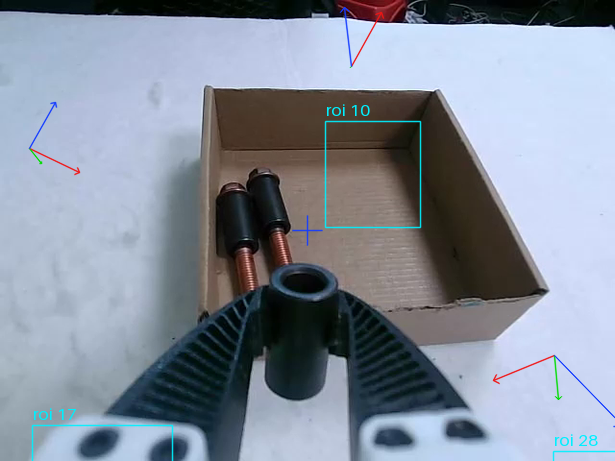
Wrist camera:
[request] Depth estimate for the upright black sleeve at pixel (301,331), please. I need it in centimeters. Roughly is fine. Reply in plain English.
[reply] The upright black sleeve at pixel (301,331) sits 12 centimetres from the camera.
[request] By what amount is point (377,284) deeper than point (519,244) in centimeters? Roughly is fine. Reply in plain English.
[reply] The difference in camera distance, point (377,284) minus point (519,244), is 3 centimetres.
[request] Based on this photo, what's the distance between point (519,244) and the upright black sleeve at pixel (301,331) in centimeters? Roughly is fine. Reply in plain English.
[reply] The Euclidean distance from point (519,244) to the upright black sleeve at pixel (301,331) measures 13 centimetres.
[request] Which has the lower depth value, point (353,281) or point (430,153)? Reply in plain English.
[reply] Of point (353,281) and point (430,153), the lower depth value goes to point (353,281).
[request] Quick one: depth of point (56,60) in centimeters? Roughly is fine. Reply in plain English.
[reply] By my estimate, point (56,60) is 34 centimetres from the camera.
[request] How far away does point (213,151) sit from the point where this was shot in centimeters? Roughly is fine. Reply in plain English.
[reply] From the viewpoint of this photo, point (213,151) is 25 centimetres away.
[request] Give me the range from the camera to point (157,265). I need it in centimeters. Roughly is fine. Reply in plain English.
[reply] The camera is separated from point (157,265) by 24 centimetres.
